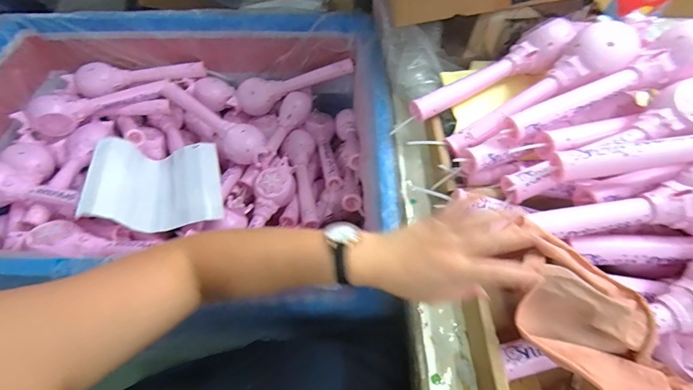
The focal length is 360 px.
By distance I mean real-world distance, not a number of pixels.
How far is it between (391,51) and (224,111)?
47.5cm

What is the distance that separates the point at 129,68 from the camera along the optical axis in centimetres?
85.3

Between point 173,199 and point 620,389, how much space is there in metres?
0.735

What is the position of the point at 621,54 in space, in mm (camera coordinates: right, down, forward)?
(368, -188, 485)

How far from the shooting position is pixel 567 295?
366 mm

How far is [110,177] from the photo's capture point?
66.9cm

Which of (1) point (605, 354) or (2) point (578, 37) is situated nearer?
(1) point (605, 354)

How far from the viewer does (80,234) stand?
0.636 metres

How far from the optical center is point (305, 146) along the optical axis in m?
0.868

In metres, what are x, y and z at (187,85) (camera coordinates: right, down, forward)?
(-0.382, -0.262, 0.869)

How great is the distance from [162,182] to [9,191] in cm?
24.1

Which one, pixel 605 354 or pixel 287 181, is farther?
pixel 287 181

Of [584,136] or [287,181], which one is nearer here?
[584,136]

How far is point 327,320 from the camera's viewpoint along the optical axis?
0.613 m

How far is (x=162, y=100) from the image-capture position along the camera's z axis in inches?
33.18

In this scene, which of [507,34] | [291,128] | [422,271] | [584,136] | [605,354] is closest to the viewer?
[422,271]

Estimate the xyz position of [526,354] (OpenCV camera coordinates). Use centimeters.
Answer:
(18.7, 16.5, 37.6)

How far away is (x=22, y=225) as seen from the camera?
0.627 meters

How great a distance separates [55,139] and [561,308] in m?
0.974

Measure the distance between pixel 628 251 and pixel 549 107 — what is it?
0.195m

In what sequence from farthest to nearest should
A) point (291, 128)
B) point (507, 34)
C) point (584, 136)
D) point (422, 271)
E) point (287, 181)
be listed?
point (291, 128)
point (287, 181)
point (507, 34)
point (584, 136)
point (422, 271)

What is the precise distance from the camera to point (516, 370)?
377mm

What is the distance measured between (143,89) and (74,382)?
0.769m
